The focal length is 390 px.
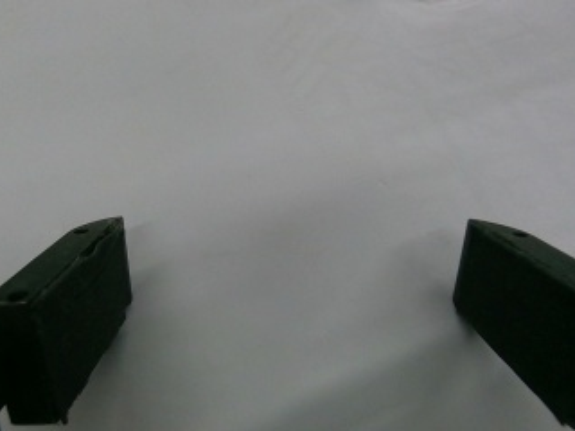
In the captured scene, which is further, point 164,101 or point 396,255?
point 164,101

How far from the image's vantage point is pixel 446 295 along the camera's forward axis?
10.8 centimetres

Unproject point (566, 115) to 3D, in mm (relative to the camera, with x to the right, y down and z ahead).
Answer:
(94, -34, 141)

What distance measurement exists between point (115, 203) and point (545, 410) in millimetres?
123

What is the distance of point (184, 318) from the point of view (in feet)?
0.330

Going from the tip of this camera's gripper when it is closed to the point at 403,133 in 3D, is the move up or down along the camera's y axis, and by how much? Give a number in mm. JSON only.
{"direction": "up", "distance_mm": 35}

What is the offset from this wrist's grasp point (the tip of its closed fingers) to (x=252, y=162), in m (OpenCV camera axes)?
(-0.011, -0.025, 0.011)

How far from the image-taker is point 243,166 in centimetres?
12.4

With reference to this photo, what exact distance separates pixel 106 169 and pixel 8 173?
0.105 ft

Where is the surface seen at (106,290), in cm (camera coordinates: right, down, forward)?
(-3.7, 1.5, 7.7)

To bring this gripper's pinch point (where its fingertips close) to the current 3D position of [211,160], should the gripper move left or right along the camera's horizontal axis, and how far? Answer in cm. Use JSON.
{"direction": "left", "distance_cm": 2.4}

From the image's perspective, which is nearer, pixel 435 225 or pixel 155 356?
pixel 155 356

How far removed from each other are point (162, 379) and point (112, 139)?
79mm

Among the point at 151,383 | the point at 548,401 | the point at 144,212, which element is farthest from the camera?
the point at 144,212

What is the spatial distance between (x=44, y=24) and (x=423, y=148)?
0.509 feet

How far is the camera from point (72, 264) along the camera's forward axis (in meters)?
0.067

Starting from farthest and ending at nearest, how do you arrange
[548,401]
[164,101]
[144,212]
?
[164,101] → [144,212] → [548,401]

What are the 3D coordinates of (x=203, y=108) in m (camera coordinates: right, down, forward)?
(-0.029, -0.037, 0.134)

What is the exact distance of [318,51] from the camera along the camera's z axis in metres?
0.150

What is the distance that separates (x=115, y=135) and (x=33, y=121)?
3.1 centimetres

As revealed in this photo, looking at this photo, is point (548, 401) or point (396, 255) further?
point (396, 255)

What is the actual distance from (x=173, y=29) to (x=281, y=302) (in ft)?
0.384

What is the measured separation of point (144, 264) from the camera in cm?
10.7

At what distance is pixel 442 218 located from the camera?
119 mm

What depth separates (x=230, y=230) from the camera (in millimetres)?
113

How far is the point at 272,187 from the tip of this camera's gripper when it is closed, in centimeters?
1.8

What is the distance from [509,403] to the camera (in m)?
0.097
